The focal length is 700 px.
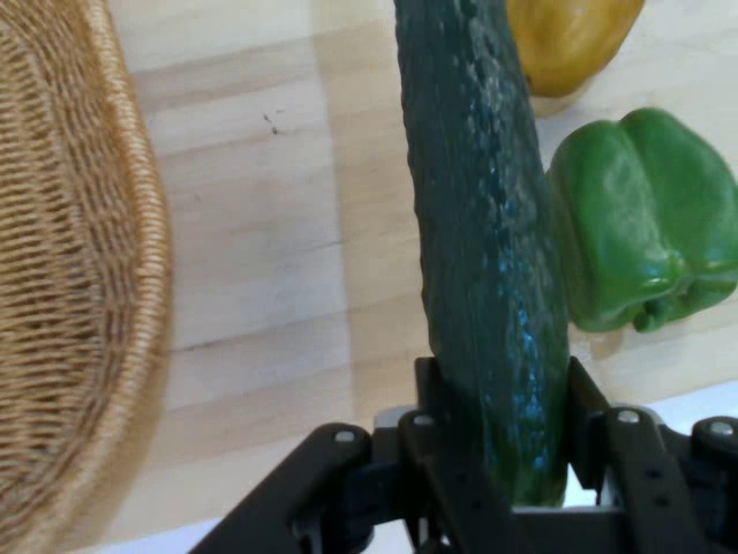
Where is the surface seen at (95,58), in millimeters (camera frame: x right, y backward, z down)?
(-101, -260, -81)

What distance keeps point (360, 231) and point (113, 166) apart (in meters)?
0.113

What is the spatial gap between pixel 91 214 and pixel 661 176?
0.237 meters

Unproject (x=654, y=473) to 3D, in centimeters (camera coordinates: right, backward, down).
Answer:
(4.5, -11.2, 3.1)

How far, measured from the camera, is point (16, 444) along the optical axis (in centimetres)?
28.4

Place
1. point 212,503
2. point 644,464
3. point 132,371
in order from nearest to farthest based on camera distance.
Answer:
1. point 644,464
2. point 132,371
3. point 212,503

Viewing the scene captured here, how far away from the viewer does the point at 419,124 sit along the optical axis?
169mm

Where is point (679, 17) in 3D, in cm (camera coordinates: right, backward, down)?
(15.6, -35.4, -13.0)

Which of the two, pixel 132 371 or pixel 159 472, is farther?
pixel 159 472

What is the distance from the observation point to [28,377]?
0.293 meters

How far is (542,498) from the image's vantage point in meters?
0.153

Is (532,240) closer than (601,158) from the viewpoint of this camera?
Yes

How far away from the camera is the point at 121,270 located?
302mm

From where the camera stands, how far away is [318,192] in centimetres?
32.4

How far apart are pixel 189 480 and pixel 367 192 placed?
147mm

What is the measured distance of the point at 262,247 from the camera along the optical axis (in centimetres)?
31.5

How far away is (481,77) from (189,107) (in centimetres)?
21.5

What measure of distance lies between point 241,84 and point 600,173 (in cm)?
17.7

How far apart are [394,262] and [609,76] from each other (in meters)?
0.143

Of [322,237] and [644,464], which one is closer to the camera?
[644,464]

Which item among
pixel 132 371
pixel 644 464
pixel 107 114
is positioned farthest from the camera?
pixel 107 114

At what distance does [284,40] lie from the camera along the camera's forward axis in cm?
34.9

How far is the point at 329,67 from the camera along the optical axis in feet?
1.130
